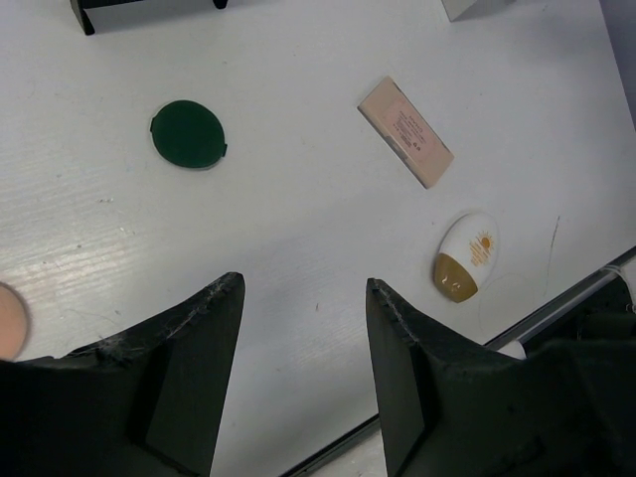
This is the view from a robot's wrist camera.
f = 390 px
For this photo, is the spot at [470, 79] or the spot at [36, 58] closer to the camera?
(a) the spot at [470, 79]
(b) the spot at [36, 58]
b
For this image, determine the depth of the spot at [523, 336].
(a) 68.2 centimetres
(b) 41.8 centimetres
b
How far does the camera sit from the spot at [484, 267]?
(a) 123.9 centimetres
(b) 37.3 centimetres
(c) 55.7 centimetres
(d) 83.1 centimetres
b
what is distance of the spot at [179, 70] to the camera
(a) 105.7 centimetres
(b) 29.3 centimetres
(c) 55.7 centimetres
b
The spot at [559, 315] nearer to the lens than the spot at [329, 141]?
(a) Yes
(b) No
b
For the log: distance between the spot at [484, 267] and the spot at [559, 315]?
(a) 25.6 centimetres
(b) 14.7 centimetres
b
